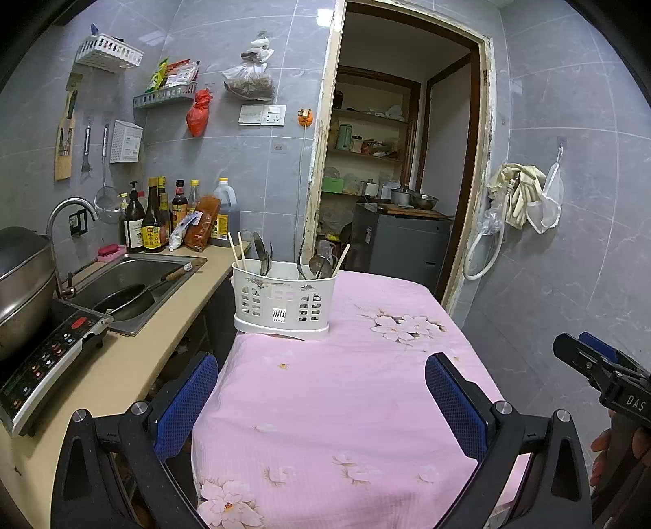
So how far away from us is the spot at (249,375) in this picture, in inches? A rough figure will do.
14
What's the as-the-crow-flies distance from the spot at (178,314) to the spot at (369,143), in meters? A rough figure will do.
2.12
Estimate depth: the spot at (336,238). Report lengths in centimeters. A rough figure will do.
213
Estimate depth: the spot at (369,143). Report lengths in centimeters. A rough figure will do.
195
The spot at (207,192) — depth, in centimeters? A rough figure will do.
86
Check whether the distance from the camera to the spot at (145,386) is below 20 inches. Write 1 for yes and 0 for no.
1
